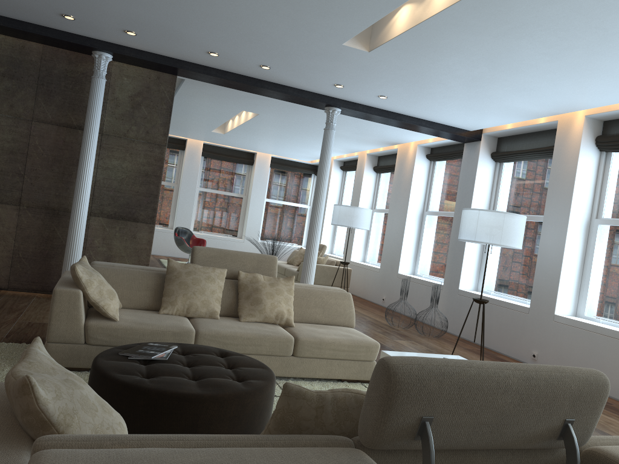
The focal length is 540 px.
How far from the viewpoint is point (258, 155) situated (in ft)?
46.4

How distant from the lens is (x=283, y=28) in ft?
15.9

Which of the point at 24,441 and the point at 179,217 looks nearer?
the point at 24,441

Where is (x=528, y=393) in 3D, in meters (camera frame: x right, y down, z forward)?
(0.62, 0.46, 1.52)

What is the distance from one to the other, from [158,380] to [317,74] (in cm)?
434

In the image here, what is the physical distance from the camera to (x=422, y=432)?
144 cm

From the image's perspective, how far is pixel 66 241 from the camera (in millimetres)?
6448

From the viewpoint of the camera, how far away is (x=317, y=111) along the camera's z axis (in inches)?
317

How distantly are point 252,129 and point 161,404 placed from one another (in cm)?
847

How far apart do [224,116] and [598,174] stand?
19.9 ft

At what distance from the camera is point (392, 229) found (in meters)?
10.0

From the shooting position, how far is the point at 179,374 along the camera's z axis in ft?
9.52

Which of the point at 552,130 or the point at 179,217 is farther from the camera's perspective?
the point at 179,217

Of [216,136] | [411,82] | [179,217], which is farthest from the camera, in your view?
[179,217]

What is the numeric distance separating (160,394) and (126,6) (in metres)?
3.76

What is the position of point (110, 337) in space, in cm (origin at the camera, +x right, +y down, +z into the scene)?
(-140, 74, 377)

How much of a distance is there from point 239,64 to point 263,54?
1.97 ft

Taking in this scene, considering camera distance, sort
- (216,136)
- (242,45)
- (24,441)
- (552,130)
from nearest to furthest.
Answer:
(24,441)
(242,45)
(552,130)
(216,136)

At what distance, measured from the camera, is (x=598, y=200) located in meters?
6.28

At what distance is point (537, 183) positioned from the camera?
7256mm

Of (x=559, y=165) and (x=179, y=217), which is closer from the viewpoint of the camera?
(x=559, y=165)

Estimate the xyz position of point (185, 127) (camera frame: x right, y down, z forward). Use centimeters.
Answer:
(-270, -226, 1164)

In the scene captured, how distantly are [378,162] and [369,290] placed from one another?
112 inches
